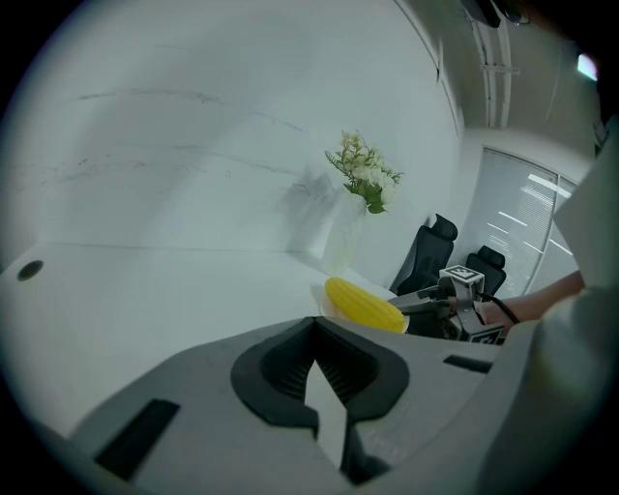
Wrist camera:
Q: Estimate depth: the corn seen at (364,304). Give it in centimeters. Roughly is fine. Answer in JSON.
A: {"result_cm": 21}
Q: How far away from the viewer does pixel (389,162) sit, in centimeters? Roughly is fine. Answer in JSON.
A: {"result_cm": 52}
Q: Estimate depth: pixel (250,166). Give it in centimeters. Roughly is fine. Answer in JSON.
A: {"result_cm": 29}
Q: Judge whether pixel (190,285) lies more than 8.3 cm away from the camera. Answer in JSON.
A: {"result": true}
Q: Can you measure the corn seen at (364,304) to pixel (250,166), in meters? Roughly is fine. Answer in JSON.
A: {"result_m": 0.35}
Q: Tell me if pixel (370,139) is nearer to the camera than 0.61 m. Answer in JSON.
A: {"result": true}
